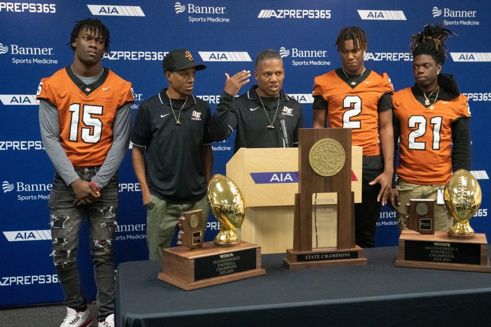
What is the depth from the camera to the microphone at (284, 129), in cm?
181.4
